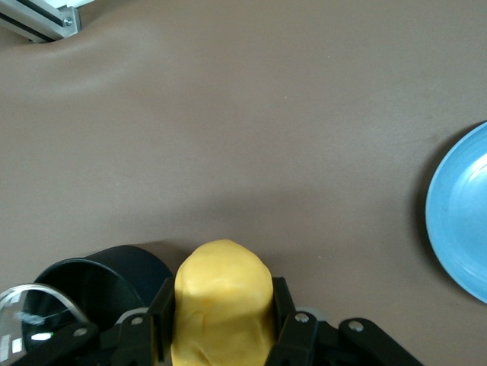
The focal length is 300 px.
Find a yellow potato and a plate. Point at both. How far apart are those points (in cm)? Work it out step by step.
Yellow potato: at (224, 319), depth ≈ 12.5 cm
Plate: at (457, 192), depth ≈ 29.2 cm
Offset across the image ≈ 22.7 cm
Depth offset = 29.2 − 12.5 = 16.7 cm
Total distance = √(offset across the image² + depth offset²) = √(22.7² + 16.7²) = 28.2 cm
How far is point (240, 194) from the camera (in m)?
0.358
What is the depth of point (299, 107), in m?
0.338
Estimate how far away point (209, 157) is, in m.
0.366
